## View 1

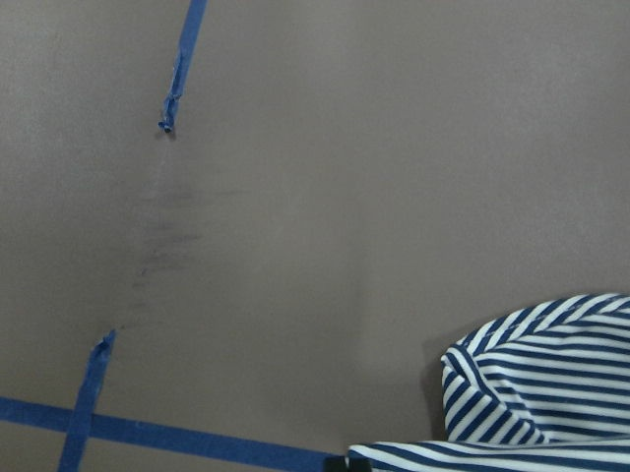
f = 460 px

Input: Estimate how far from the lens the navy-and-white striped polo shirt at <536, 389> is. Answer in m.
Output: 0.203 meters
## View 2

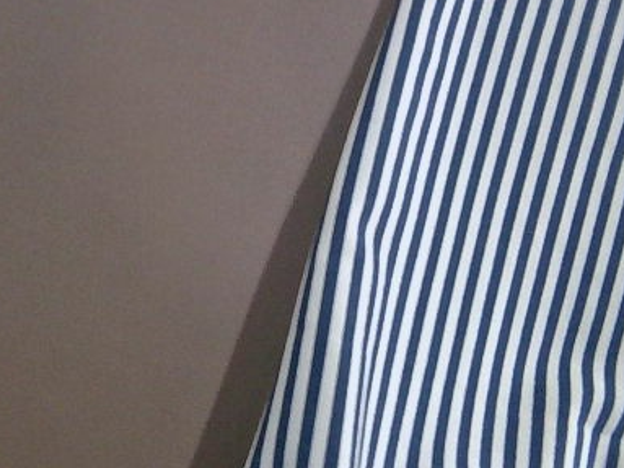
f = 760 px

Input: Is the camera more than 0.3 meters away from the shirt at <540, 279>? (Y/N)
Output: N
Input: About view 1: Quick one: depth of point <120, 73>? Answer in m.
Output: 0.264 meters
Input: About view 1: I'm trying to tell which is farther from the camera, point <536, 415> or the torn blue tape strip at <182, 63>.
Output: The torn blue tape strip at <182, 63>
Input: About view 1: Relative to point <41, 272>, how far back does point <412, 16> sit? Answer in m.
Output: 0.040 meters
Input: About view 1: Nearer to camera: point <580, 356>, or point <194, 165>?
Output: Point <580, 356>
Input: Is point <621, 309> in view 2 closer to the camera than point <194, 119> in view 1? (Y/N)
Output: Y
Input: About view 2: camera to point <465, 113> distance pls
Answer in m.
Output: 0.216 meters
